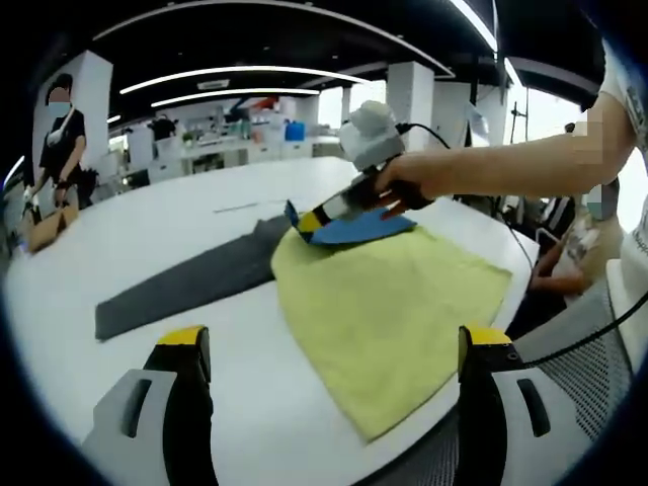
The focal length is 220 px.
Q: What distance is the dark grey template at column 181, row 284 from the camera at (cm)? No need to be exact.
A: 26 cm
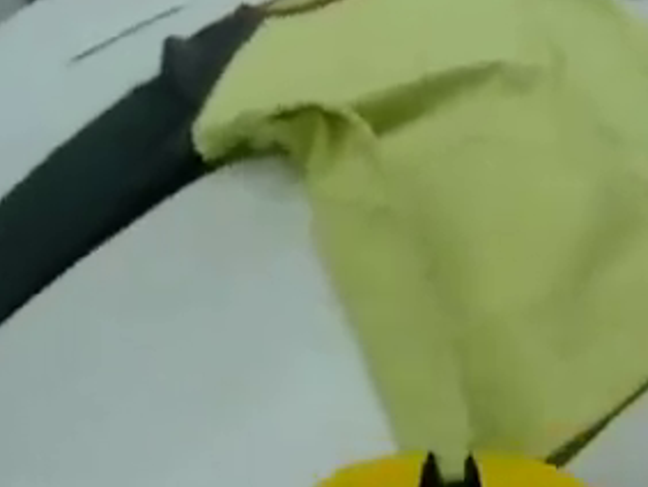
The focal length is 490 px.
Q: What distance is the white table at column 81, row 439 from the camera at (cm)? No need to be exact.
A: 17 cm
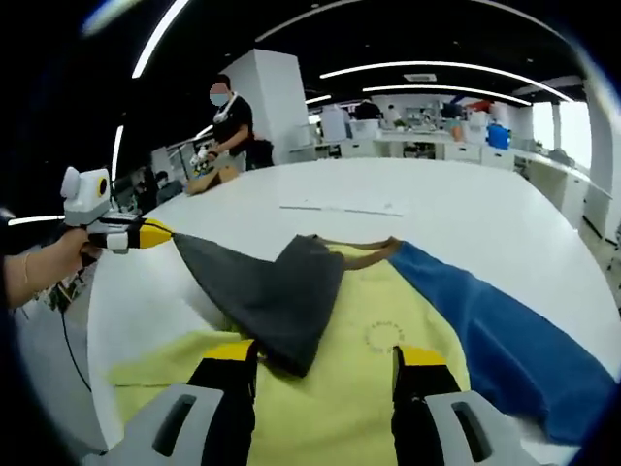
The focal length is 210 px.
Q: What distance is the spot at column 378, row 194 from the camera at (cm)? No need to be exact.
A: 43 cm
